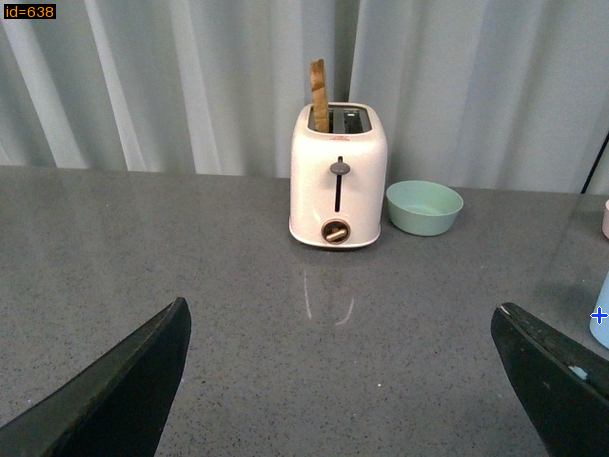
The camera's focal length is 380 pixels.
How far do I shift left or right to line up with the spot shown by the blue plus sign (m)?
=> 0.313 meters right
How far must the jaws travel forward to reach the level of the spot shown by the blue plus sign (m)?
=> 0.232 meters
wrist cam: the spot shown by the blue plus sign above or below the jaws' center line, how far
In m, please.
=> 0.212 meters down
